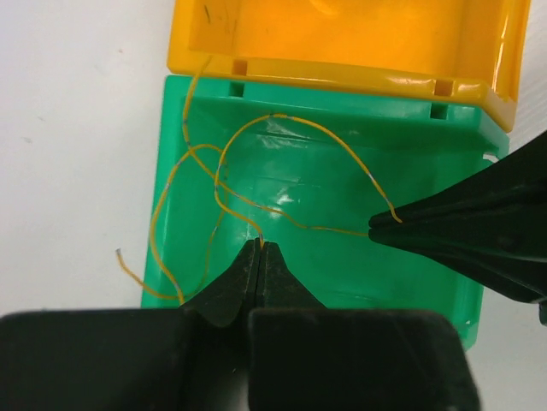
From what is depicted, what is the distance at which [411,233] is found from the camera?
153mm

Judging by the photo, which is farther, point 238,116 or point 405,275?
point 405,275

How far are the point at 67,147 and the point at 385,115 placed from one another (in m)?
0.221

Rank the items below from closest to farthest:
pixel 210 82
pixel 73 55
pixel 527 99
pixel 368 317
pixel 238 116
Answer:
pixel 368 317, pixel 210 82, pixel 238 116, pixel 527 99, pixel 73 55

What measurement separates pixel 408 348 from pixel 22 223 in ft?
0.972

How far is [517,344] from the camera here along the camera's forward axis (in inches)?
8.49

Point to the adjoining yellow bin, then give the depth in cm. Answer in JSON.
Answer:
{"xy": [342, 34], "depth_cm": 21.6}

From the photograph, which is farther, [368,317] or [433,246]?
[433,246]

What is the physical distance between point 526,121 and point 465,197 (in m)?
0.125

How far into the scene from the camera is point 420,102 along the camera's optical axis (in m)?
0.142

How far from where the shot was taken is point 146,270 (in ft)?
0.518

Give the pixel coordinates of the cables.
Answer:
(317, 127)

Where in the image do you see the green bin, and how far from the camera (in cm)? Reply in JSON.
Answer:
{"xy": [393, 154], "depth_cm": 21.7}

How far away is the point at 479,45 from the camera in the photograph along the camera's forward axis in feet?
0.601

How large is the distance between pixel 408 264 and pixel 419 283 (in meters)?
0.014

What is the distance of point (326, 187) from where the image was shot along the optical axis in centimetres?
22.2

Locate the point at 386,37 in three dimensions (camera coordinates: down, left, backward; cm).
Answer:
(-11.1, -7.1, -21.4)

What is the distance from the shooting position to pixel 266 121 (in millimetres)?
179

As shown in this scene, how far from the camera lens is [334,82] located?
0.475ft

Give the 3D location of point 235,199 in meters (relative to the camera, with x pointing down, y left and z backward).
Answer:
(-0.007, 0.028, -0.229)

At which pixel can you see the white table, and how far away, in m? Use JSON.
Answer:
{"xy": [68, 128], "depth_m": 0.241}
